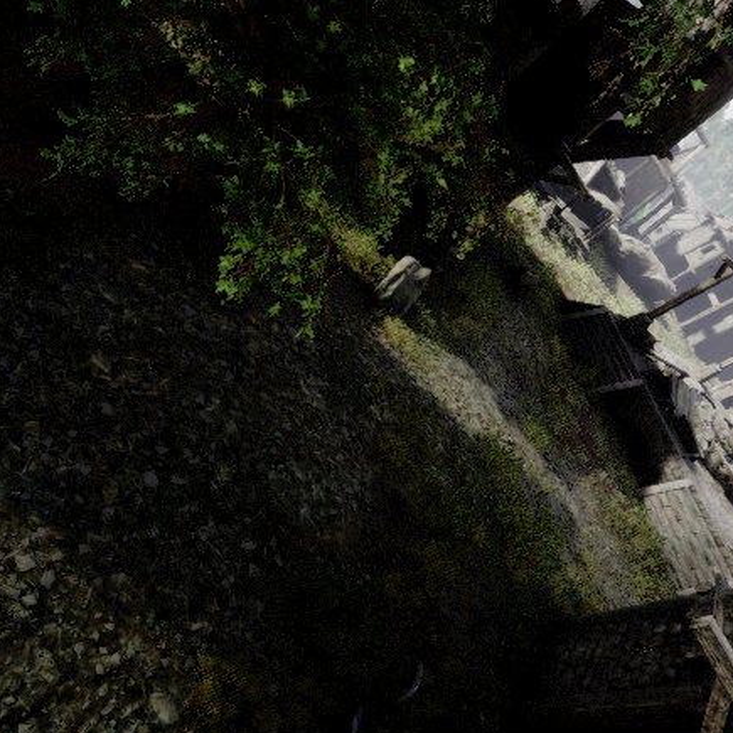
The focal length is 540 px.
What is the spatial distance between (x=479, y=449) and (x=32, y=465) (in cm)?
996

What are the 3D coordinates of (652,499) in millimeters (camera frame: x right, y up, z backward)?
(10592, -5012, -20089)

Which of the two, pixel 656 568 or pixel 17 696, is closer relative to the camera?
pixel 17 696

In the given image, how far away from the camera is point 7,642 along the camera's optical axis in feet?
15.1

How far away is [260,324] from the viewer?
393 inches

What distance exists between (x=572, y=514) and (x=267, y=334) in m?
11.1

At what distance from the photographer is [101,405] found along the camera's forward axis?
671 centimetres

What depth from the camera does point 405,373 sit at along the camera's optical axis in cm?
1272

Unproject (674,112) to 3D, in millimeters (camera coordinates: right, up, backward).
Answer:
(8928, 7295, -16617)

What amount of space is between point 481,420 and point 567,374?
29.7 feet

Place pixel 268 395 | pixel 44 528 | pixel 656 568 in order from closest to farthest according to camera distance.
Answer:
pixel 44 528, pixel 268 395, pixel 656 568

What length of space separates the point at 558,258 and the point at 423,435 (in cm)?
2097

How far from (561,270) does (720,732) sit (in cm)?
2637

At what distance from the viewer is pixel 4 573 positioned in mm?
4911

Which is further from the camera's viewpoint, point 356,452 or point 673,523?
point 673,523

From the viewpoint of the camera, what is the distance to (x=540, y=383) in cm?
1991

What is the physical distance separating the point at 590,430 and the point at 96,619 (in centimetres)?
1879

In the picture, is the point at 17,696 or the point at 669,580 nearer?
the point at 17,696

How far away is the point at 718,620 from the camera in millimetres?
8917

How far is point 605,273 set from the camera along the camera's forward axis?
117ft

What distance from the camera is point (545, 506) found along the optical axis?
14.5m

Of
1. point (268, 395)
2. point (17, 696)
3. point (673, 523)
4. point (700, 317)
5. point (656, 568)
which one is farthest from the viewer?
point (700, 317)

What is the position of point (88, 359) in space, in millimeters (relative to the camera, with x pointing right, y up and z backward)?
(-3660, 65, -6978)
